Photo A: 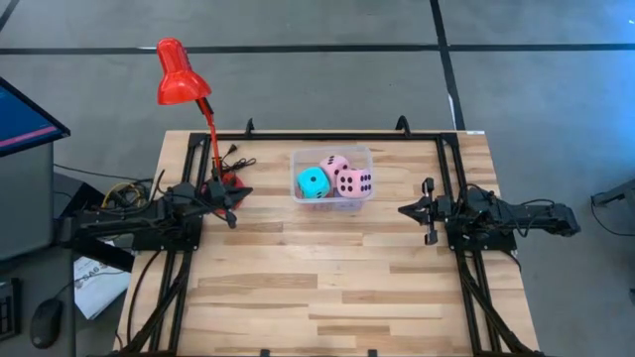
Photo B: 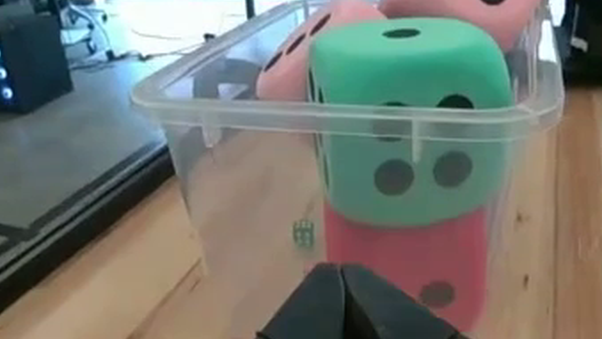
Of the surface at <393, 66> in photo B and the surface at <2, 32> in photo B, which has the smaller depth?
The surface at <393, 66> in photo B.

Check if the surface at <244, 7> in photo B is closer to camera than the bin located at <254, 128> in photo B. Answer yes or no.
No.

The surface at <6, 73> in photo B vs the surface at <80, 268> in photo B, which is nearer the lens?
The surface at <80, 268> in photo B.

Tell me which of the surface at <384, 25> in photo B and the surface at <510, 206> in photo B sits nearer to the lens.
The surface at <384, 25> in photo B.

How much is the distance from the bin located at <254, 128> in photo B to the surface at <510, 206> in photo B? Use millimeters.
266 mm.

